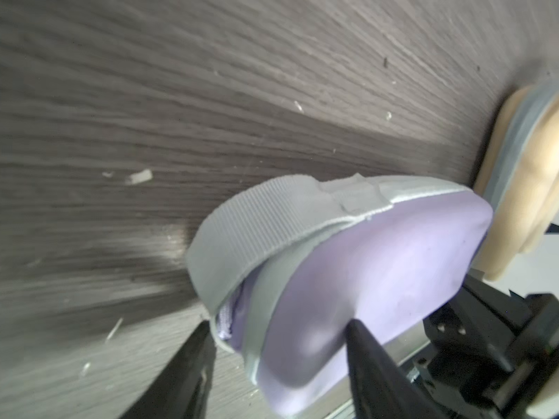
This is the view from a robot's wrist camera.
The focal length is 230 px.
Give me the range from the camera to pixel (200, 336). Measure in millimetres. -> 78
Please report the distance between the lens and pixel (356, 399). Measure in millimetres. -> 84
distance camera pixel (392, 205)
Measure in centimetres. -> 9.2
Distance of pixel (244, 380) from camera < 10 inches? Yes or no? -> yes
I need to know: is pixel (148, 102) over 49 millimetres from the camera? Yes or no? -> yes
